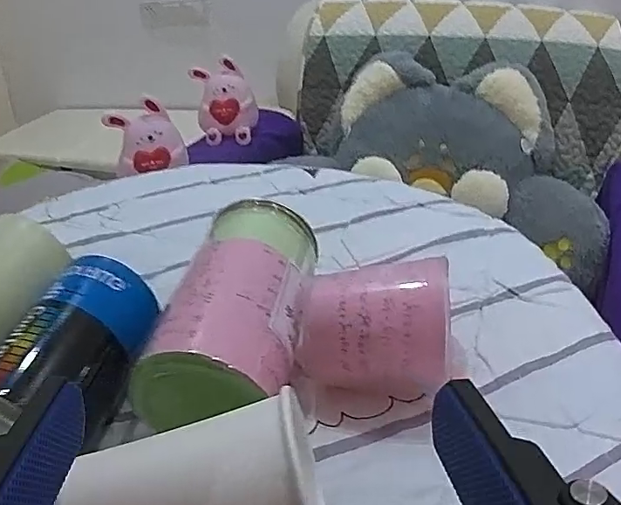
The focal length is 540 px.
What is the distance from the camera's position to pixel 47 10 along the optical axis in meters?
1.57

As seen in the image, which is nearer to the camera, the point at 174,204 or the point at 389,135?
the point at 174,204

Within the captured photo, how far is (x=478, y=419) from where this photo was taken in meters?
0.10

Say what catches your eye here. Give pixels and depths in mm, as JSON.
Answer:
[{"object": "pink cup", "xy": [375, 335], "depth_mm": 241}, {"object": "round striped table", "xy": [524, 344], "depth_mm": 284}, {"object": "white paper cup", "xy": [195, 498], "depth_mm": 153}]

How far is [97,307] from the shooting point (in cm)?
25.2

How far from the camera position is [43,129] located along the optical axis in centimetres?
158.4

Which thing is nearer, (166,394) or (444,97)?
(166,394)

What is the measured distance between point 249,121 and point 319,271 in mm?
704

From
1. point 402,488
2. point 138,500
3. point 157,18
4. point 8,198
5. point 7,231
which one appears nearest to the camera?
point 138,500

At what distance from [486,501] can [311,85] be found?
3.511ft

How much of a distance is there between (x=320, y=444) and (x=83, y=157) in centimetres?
127.0

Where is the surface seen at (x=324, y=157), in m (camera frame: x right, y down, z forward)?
(0.027, -0.178, 1.006)

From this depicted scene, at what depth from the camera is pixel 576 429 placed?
0.23 metres

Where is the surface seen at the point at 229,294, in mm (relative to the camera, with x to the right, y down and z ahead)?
(-36, 19, 240)

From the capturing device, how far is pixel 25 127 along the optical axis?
1647 mm

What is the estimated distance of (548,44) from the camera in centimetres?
88.9

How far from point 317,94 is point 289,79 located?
3.67 inches

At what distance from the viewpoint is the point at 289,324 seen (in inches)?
9.79
